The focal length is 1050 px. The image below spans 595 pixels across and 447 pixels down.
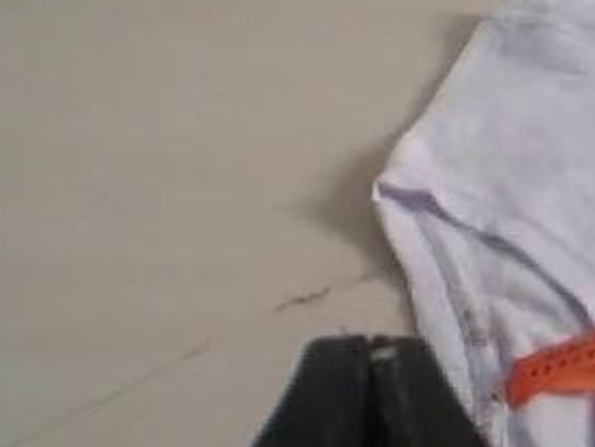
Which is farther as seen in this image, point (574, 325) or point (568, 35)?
point (568, 35)

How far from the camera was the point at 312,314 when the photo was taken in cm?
38.0

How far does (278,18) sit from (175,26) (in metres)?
0.054

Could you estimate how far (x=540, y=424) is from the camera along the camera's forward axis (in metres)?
0.334

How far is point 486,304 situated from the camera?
0.381 m

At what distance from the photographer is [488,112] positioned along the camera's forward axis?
480 millimetres

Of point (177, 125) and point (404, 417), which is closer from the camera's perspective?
point (404, 417)

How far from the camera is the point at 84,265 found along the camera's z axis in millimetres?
401

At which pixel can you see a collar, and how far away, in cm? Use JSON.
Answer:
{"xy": [535, 250], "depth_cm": 40.3}

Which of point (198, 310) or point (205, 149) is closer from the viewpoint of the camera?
point (198, 310)

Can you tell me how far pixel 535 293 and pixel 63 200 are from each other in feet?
0.619

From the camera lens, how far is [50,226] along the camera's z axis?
16.41 inches

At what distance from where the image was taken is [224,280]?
0.394 m

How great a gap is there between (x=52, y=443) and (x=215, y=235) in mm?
107

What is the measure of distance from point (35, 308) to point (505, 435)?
0.169 meters

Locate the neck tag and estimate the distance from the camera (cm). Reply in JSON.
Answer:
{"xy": [581, 362], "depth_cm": 34.0}

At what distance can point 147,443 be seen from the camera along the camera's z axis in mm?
338

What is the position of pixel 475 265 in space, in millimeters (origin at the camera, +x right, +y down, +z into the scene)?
(67, 16, 397)

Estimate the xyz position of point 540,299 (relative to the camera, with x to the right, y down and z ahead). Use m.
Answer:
(0.087, 0.027, 0.380)
